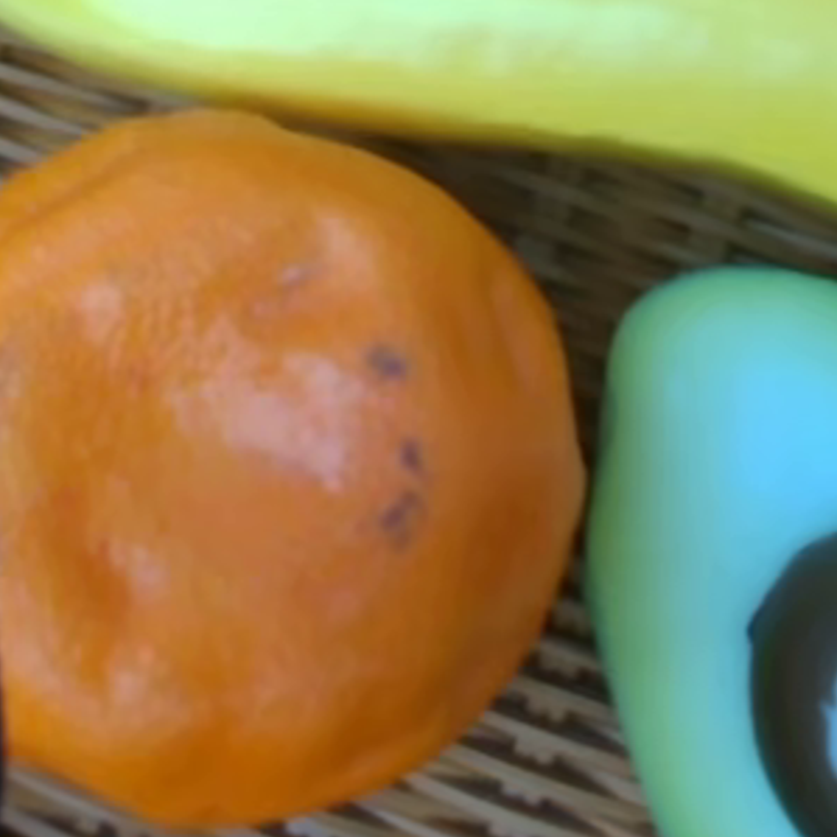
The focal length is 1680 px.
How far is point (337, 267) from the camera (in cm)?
15.9
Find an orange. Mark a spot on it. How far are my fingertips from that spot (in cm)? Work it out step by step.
Where the fingertips would meet: pixel (683, 616), depth: about 12.0 cm
Orange: pixel (230, 390), depth: about 15.5 cm
Ahead = object depth - fingertip depth = 15.5 - 12.0 = 3.5 cm
Right of the fingertips: about -4.0 cm
Down from the fingertips: about -1.2 cm
Distance = sqrt(ahead^2 + right^2 + down^2) = sqrt(3.5^2 + (-4.0)^2 + (-1.2)^2) = 5.4 cm
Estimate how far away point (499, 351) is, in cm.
16.4
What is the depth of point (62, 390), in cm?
15.4
